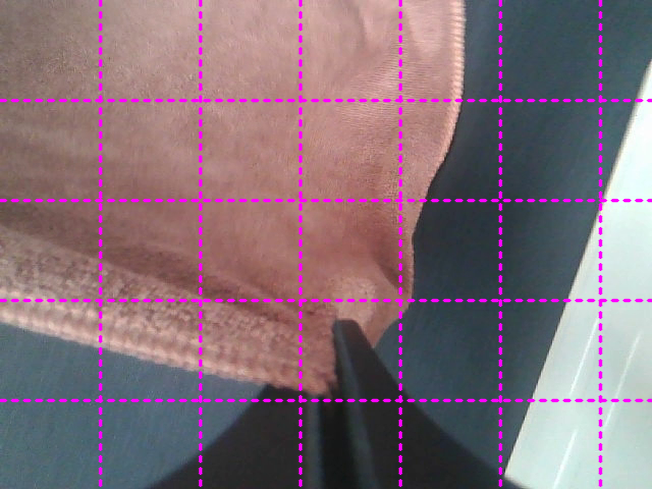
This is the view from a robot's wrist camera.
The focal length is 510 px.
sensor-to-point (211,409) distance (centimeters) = 28
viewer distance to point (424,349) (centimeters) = 28
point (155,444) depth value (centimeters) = 27
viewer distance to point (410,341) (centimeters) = 28
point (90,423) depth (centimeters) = 27
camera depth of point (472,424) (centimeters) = 29
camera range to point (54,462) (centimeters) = 27
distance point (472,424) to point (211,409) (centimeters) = 14
